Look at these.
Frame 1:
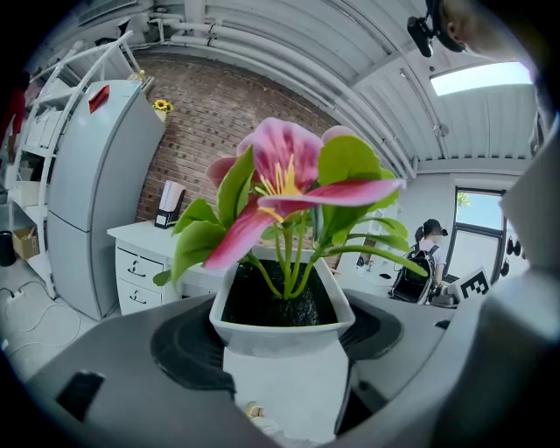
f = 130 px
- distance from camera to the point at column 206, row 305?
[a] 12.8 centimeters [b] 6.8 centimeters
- b
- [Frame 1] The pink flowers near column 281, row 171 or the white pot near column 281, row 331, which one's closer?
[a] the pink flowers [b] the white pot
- b
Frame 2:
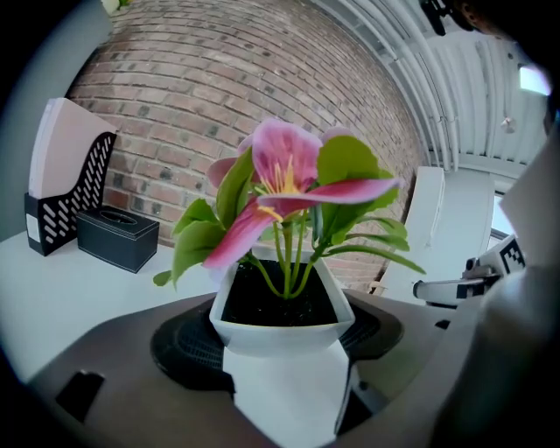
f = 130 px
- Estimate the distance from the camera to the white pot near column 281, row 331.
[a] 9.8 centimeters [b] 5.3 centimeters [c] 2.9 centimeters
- b
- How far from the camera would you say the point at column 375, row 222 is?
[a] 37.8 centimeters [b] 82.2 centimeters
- b
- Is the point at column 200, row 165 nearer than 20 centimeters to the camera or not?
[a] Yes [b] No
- b
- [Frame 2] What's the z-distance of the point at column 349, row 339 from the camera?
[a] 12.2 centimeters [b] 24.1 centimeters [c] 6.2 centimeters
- c
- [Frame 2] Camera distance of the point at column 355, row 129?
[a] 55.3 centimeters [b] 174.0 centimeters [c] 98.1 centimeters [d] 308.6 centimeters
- a
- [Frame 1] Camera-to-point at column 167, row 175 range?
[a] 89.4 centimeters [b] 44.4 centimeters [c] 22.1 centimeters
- a
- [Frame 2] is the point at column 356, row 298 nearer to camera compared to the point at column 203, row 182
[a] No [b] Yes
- b
